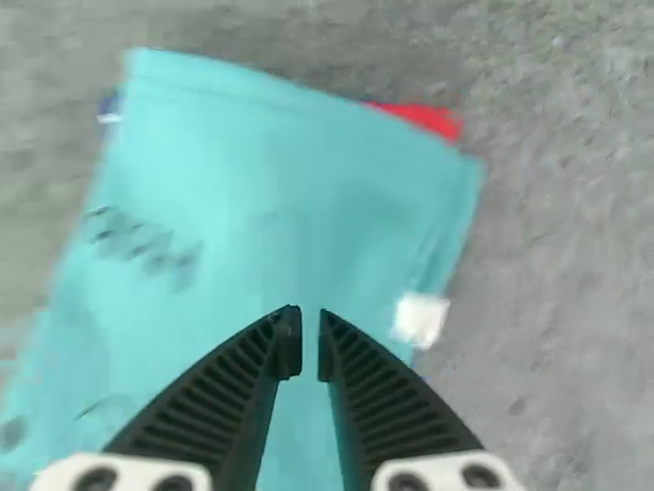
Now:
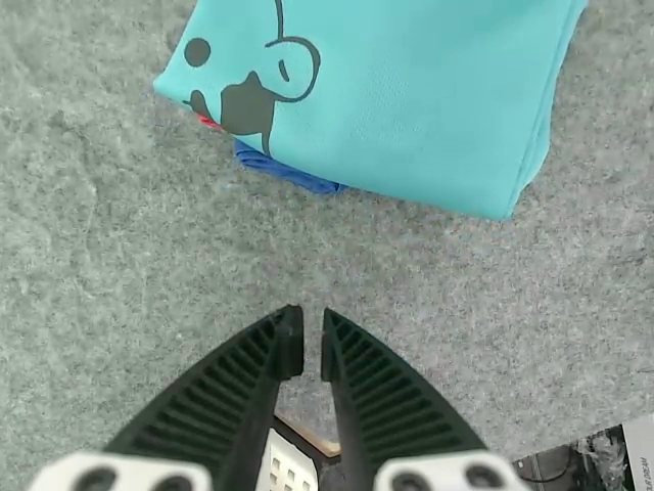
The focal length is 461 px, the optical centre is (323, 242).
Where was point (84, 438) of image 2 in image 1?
out of view
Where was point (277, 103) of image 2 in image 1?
hidden
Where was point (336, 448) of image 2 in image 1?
out of view
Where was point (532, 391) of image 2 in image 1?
out of view
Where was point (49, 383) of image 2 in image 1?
out of view
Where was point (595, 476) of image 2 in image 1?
out of view
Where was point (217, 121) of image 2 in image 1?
hidden
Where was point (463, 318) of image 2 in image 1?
out of view
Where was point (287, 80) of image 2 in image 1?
hidden
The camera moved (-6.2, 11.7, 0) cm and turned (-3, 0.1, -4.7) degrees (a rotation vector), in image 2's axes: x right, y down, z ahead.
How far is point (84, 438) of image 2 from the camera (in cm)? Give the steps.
Same point in image 1: out of view, so can't triangulate
Estimated depth ~ 25.4 cm
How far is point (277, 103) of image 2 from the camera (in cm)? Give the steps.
Same point in image 1: hidden, so can't triangulate
Estimated depth ~ 17.4 cm
